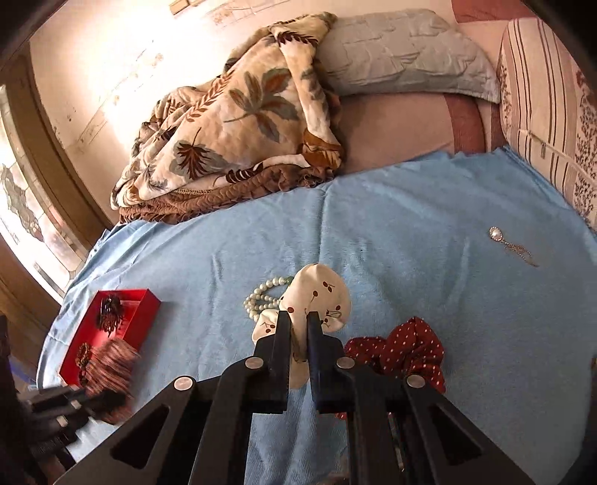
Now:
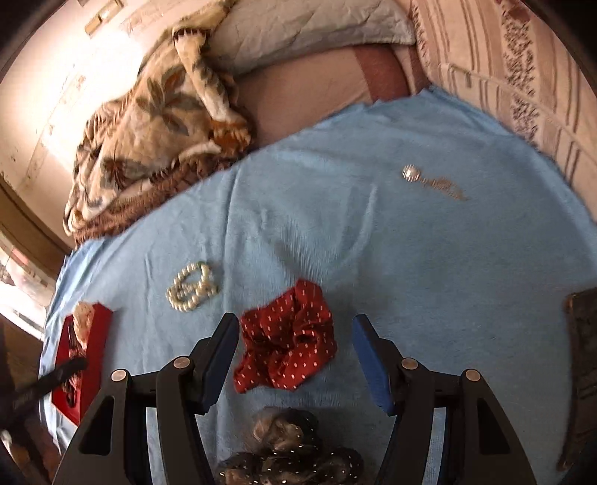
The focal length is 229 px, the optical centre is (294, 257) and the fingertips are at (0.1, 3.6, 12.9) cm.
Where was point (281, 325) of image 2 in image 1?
[399, 358]
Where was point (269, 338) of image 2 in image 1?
[384, 368]
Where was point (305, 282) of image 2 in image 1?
[421, 320]
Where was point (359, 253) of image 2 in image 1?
[457, 302]
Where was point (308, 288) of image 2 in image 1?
[425, 327]
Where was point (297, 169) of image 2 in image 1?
[394, 207]
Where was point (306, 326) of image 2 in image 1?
[424, 360]
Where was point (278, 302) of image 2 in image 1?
[398, 336]
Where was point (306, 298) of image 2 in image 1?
[429, 335]
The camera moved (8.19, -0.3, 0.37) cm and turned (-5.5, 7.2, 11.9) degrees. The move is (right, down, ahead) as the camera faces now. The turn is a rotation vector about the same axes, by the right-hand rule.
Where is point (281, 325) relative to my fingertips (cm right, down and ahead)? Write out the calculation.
In image 1: (399, 358)
Lens distortion: too large to triangulate
Depth by eye ≈ 15.9 cm
Right of the camera ≈ -0.9 cm
Down from the camera ≈ 4.9 cm
Offset = (right, down, depth) - fingertips = (-0.9, 4.9, 15.9) - (0.1, 3.6, 12.9) = (-1.0, 1.3, 3.0) cm
Between the fingers? no
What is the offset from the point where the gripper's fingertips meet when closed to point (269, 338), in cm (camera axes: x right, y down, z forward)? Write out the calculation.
In image 1: (384, 368)
Lens distortion: too large to triangulate
Depth by eye ≈ 16.0 cm
Right of the camera ≈ -1.9 cm
Down from the camera ≈ 5.9 cm
Offset = (right, down, depth) - fingertips = (-1.9, 5.9, 16.0) - (0.1, 3.6, 12.9) = (-2.0, 2.3, 3.1) cm
Between the fingers? no
